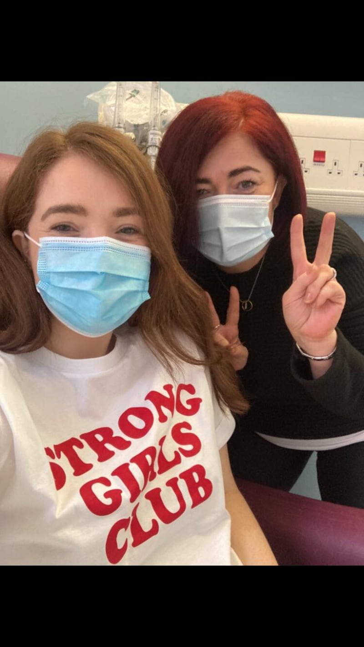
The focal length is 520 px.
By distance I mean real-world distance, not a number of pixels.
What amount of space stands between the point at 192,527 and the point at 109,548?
0.54ft

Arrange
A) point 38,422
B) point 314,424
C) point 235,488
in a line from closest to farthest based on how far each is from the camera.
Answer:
1. point 38,422
2. point 235,488
3. point 314,424

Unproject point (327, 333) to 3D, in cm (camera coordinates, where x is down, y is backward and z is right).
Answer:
(2, -101, 28)

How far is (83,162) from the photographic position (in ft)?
2.97

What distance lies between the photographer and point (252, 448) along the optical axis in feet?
4.66

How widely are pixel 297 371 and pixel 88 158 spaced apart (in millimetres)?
581

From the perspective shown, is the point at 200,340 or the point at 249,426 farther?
the point at 249,426

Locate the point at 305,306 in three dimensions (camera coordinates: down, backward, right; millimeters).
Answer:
(-33, -1009, 238)

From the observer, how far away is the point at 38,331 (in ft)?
3.03

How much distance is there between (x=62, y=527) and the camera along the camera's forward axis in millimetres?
802

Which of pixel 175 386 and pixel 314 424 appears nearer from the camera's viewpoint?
pixel 175 386

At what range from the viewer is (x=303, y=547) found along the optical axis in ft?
3.18

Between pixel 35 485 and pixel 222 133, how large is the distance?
77cm

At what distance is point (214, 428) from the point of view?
39.6 inches

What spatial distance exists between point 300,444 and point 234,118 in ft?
2.65

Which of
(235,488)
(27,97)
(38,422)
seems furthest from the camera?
(27,97)

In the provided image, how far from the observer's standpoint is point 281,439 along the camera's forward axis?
1.36 m

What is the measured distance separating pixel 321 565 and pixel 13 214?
839 millimetres

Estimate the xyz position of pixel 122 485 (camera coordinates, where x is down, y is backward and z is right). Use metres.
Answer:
(0.27, -0.86, -0.10)

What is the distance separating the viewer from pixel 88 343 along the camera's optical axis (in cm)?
96

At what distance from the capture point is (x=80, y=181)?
2.89 feet

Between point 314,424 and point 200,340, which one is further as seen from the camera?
point 314,424

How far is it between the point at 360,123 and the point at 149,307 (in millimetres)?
1104
